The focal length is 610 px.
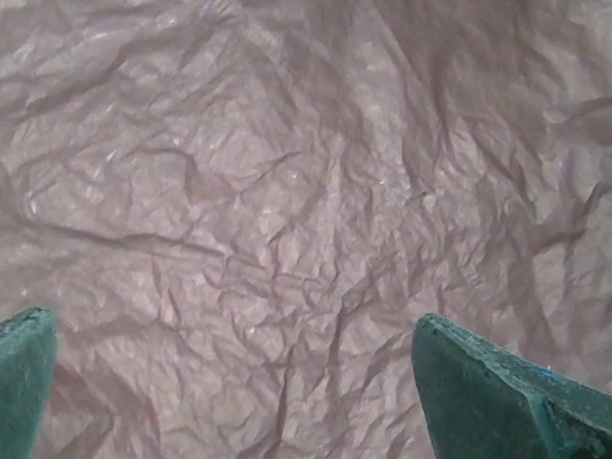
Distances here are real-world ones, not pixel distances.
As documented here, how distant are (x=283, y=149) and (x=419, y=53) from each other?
0.126 meters

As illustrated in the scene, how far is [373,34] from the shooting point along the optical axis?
0.425 m

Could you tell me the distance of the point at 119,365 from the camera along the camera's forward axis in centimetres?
33.1

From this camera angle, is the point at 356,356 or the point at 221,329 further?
the point at 356,356

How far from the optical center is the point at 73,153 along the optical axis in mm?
339

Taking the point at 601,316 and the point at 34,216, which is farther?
the point at 601,316

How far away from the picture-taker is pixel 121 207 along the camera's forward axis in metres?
0.345

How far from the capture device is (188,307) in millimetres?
350

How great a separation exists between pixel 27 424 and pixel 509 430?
0.097 meters

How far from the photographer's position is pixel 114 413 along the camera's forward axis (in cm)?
32.6

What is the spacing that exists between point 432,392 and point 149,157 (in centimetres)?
26.1

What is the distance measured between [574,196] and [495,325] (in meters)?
0.111

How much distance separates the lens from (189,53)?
37.4 cm

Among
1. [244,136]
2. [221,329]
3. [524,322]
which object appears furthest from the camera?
[524,322]

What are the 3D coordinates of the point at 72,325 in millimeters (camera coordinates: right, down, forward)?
(-131, 53, 324)

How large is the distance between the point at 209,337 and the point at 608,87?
345mm

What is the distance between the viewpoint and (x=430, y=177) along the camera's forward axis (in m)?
0.423

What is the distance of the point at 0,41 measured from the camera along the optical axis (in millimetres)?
332

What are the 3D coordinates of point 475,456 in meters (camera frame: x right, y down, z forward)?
(0.031, 0.042, 0.114)

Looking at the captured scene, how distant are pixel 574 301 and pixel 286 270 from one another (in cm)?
21.7

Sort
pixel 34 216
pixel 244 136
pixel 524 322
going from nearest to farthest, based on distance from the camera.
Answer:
pixel 34 216 < pixel 244 136 < pixel 524 322

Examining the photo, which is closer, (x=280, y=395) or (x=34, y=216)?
(x=34, y=216)

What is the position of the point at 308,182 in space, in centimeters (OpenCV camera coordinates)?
(0.1, -3.0, 39.1)
